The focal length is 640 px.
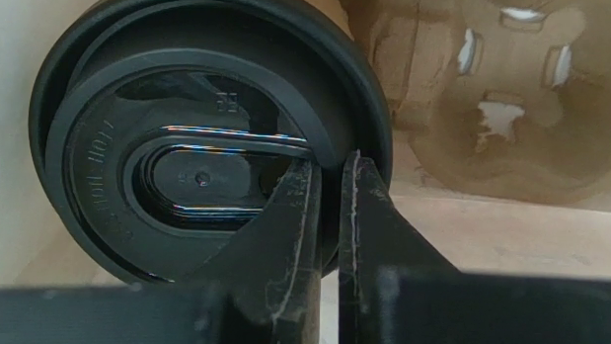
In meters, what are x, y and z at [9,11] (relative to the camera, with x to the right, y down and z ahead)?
(-0.086, -0.047, 0.183)

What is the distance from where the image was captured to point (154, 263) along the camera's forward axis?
0.518 ft

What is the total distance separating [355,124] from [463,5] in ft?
0.437

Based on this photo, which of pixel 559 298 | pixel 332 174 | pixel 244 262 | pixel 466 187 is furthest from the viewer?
pixel 466 187

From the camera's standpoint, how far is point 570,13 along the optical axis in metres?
0.253

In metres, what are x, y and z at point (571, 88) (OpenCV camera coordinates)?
(0.115, -0.036, 0.268)

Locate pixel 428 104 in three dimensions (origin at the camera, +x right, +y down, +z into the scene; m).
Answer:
(0.054, -0.029, 0.273)

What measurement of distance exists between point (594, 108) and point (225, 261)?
0.229 m

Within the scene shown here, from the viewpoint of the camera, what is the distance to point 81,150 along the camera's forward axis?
145mm

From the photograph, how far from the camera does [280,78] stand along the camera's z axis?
0.428ft

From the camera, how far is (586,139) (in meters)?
0.275

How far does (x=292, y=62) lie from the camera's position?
135mm

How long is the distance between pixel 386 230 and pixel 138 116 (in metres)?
0.068

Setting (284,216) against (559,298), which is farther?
(284,216)

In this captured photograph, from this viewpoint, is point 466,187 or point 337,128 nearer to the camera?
point 337,128

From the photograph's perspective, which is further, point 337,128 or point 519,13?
point 519,13

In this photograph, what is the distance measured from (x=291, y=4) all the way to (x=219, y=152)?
37 mm

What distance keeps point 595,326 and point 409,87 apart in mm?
242

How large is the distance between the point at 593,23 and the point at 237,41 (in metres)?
0.183

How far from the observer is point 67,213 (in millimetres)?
151

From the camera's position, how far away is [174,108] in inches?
5.50

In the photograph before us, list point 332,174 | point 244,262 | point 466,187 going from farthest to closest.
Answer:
point 466,187 > point 332,174 > point 244,262

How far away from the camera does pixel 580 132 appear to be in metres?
0.274
